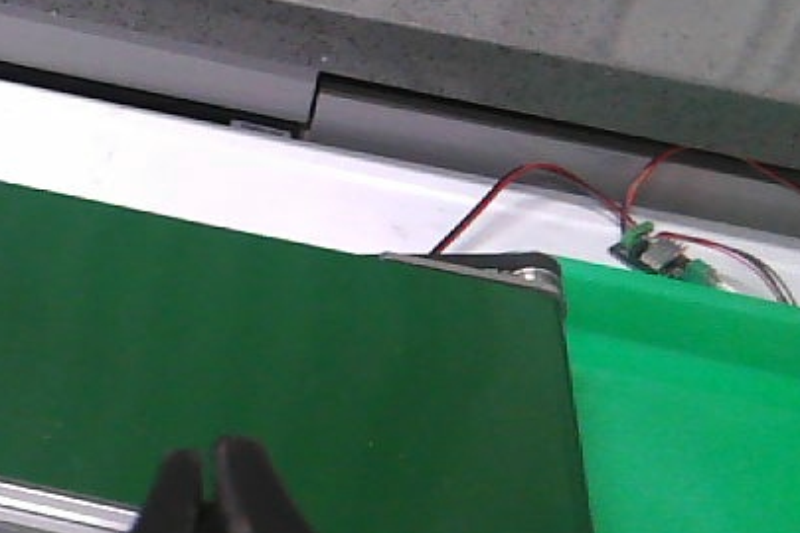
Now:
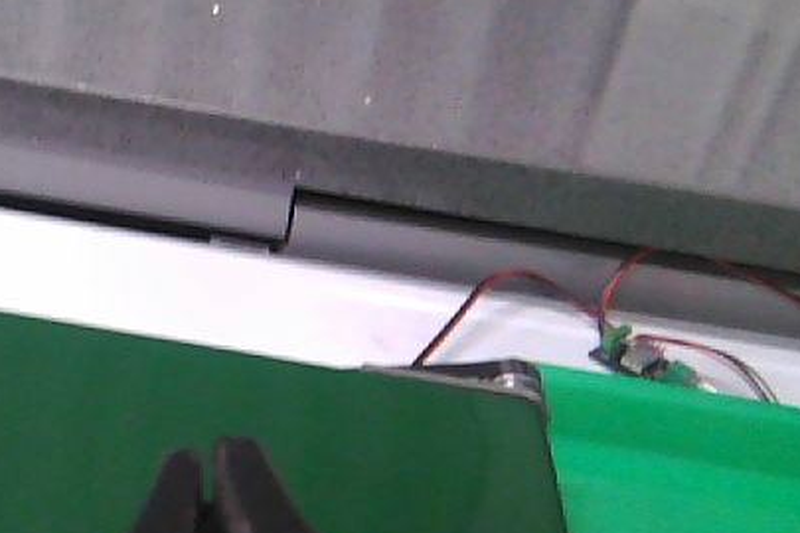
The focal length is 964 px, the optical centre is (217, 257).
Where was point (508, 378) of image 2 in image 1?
[528, 271]
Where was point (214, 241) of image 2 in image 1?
[234, 124]
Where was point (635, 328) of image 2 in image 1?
[657, 226]
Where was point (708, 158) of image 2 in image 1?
[747, 56]
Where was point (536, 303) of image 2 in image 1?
[559, 197]
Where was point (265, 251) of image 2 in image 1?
[286, 136]
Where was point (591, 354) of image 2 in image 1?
[611, 249]
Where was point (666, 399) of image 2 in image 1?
[683, 297]
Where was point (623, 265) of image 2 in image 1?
[651, 163]
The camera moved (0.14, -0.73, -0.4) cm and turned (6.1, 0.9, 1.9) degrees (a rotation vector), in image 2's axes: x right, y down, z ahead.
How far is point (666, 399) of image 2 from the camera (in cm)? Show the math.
Same point in image 1: (683, 297)
Lens distortion: small
Corrected for the turn = (683, 297) rotated by (-6.1, -0.9, -1.9) degrees = (671, 385)
Disparity in y = 385 - 399 = -14 px
Pixels from centre = 385 - 257 = 128 px
Depth = (focal length * move down - pixels from centre * move ahead) / disparity = (964 * (-0.73) - 128 * (-0.4)) / (-14) = (-703.72 - (-51.2)) / (-14) = -652.52 / (-14) = 46.6 cm
